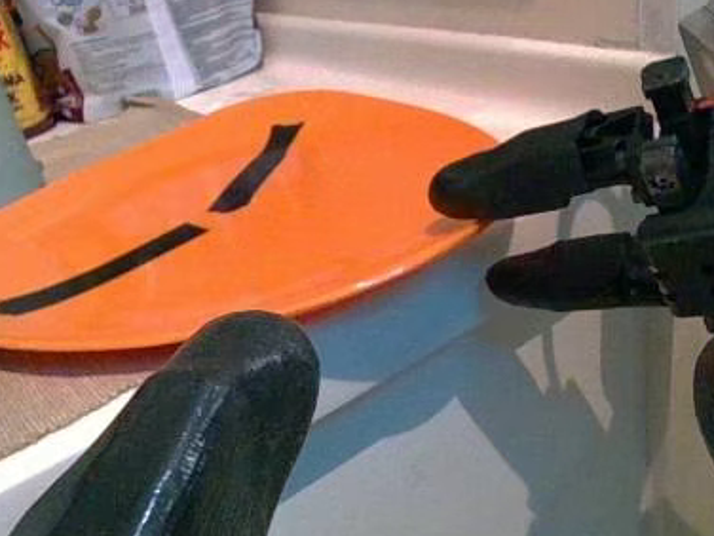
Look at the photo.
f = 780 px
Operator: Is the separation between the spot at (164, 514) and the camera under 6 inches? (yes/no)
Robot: Yes.
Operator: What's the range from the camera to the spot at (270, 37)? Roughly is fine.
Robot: About 23 inches.
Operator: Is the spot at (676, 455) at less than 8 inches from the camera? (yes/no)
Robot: No.
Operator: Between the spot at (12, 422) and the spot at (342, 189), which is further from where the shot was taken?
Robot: The spot at (342, 189).
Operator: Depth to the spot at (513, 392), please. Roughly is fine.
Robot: About 14 inches.
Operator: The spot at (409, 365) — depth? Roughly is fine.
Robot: About 11 inches.
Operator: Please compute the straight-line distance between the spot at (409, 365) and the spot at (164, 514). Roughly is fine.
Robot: About 9 inches.
